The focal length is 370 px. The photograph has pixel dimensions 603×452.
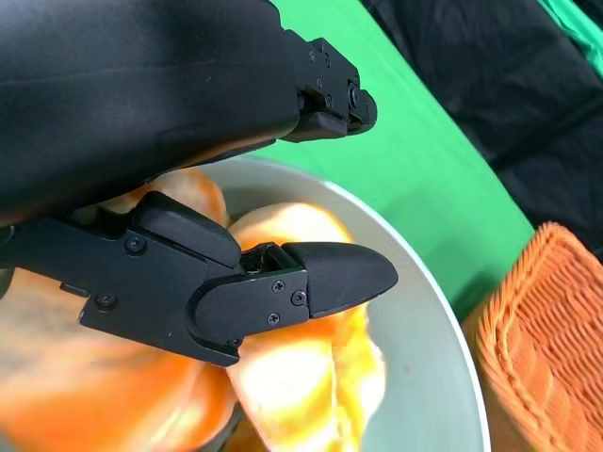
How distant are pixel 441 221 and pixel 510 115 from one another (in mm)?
495

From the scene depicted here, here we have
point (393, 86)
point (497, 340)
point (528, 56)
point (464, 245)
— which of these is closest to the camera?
point (497, 340)

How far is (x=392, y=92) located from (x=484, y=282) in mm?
233

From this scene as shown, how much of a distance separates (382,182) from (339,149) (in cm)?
5.1

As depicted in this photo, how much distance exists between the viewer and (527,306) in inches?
13.24

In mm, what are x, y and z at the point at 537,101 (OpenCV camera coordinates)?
(427, -234, 677)

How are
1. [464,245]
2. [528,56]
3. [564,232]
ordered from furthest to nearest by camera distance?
[528,56] > [464,245] > [564,232]

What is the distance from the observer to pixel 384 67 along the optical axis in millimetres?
442

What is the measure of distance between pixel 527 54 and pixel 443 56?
15.1 centimetres

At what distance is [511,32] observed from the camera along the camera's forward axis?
0.651 metres

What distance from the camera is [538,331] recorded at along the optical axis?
335 mm

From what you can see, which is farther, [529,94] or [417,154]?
[529,94]

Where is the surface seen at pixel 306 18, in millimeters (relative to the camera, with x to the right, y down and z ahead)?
(-1, -233, 408)

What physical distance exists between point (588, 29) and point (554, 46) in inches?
6.42

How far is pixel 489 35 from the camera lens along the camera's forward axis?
2.197 ft

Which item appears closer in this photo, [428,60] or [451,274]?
[451,274]

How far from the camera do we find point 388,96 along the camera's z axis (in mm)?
419

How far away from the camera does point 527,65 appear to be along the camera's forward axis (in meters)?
0.660

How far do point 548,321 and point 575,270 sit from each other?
5.3 centimetres

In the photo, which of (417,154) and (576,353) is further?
(417,154)

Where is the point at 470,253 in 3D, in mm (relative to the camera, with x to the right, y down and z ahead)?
(161, 27, 364)

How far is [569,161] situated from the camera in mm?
676

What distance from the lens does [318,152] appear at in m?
0.319
